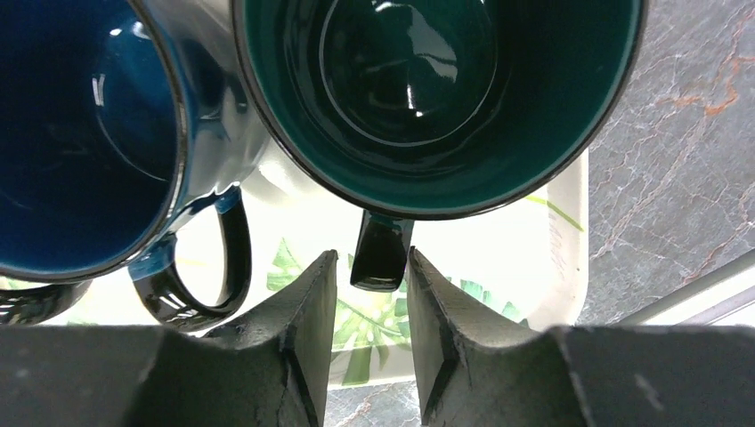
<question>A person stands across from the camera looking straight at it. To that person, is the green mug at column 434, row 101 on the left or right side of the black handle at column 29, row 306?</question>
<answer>Left</answer>
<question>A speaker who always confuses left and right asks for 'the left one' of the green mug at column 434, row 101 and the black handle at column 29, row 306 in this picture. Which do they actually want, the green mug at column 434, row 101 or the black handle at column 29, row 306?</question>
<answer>The green mug</answer>
